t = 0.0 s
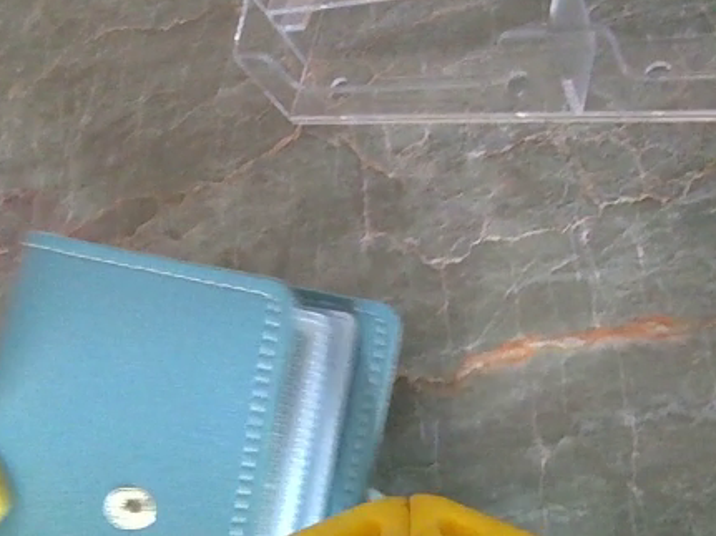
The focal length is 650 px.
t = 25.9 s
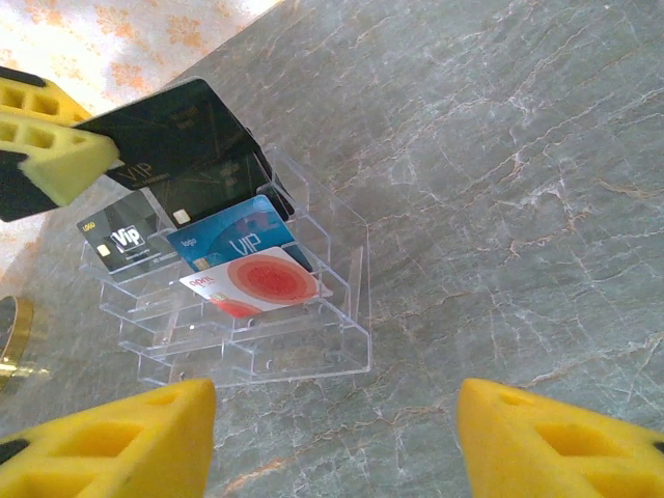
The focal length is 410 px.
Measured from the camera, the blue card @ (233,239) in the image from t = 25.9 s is 23.9 cm away.
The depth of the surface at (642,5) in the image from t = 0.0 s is 16.3 cm.
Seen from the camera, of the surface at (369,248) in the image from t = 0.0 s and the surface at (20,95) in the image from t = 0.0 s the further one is the surface at (20,95) in the image from t = 0.0 s.
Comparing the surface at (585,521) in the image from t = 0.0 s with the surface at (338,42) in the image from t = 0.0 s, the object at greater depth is the surface at (338,42) in the image from t = 0.0 s.
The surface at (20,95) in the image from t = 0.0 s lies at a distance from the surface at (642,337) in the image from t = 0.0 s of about 31.1 cm.
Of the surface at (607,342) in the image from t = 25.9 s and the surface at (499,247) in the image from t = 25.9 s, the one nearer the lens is the surface at (607,342) in the image from t = 25.9 s.
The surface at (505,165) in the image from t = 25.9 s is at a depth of 24.5 cm.
